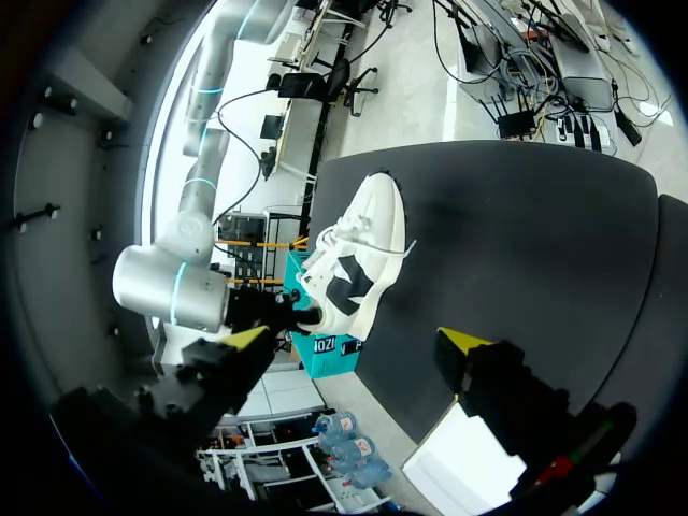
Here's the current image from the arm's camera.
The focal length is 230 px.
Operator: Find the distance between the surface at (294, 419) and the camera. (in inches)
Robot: roughly 90.7 in
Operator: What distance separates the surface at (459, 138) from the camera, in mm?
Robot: roughly 1158 mm
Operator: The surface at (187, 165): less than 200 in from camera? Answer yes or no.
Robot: yes
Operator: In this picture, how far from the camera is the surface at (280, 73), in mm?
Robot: roughly 2470 mm
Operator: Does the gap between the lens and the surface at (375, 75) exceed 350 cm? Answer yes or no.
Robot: no
